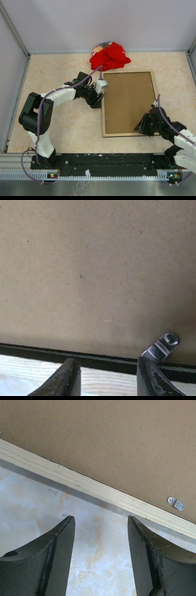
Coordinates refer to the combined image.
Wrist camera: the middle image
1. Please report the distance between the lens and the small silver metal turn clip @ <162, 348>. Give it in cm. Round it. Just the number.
15
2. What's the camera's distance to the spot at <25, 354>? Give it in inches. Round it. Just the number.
8
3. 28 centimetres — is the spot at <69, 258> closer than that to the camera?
Yes.
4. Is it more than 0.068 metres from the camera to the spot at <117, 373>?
Yes.
